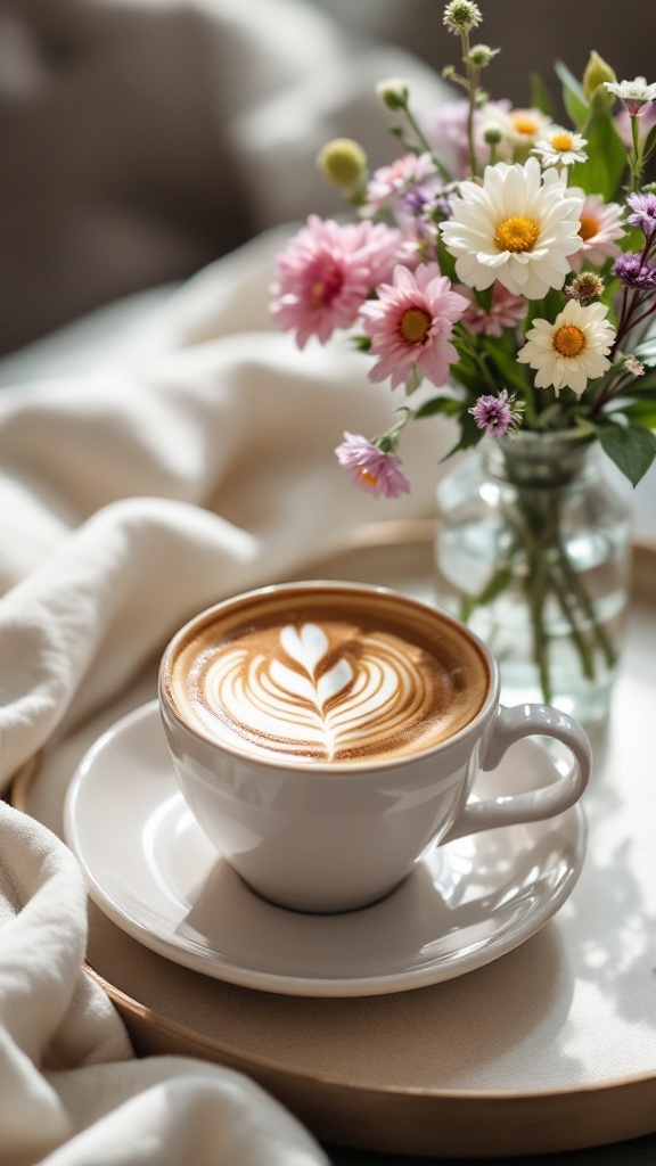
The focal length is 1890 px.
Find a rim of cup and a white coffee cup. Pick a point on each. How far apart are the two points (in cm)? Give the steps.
Rim of cup: at (305, 763), depth ≈ 50.9 cm
White coffee cup: at (347, 794), depth ≈ 50.1 cm
Difference in the image plane ≈ 1.4 cm
Depth difference = 50.9 − 50.1 = 0.8 cm
Straight-line distance = √(difference in the image plane² + depth difference²) = √(1.4² + 0.8²) = 1.6 cm
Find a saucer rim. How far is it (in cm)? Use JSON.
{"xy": [305, 982], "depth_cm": 50.1}
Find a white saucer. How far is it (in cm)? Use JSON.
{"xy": [288, 942], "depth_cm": 52.6}
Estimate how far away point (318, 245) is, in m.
0.590
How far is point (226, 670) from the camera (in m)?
0.554
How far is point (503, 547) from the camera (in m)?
0.657
